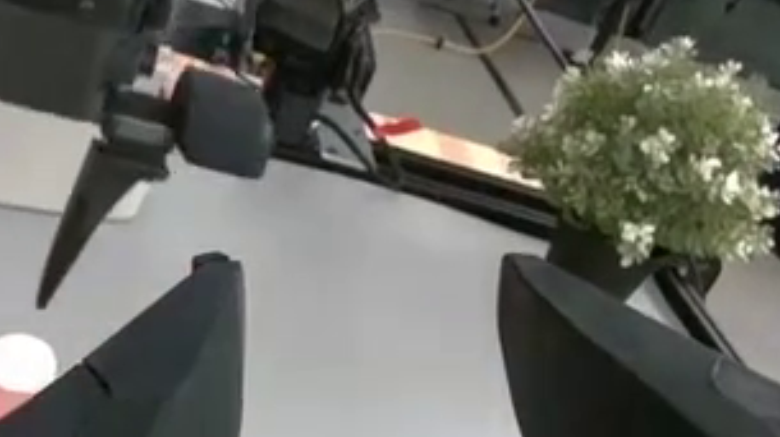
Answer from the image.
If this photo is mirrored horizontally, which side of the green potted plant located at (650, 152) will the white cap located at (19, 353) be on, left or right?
right
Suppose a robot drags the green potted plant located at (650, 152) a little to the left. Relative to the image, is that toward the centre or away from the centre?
toward the centre
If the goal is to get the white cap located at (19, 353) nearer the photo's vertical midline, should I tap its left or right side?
left
